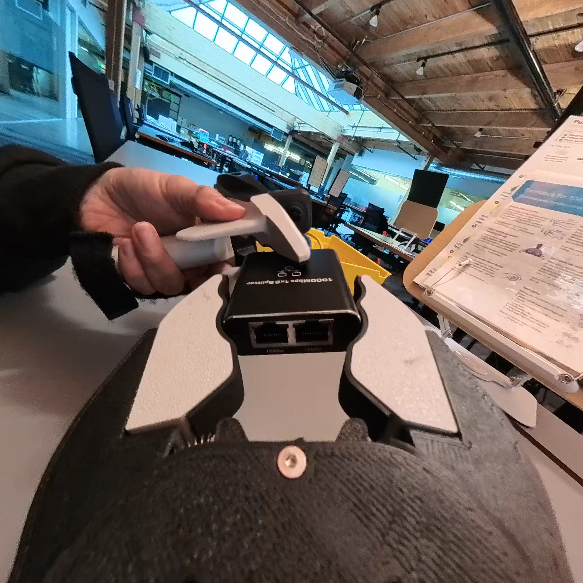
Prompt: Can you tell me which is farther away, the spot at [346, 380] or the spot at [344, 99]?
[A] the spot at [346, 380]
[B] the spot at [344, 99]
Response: B

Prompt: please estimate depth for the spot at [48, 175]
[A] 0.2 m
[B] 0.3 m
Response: A

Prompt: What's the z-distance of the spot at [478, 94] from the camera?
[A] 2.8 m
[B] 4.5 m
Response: B

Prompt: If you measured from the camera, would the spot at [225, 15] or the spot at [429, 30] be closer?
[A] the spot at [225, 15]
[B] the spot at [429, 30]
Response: B

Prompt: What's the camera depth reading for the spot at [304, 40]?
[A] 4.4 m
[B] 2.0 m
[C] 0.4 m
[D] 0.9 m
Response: A

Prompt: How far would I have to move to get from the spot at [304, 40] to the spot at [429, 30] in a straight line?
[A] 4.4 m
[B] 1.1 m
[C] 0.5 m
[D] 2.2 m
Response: D

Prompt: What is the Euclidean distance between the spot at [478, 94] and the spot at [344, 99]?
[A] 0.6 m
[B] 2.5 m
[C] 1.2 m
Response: B

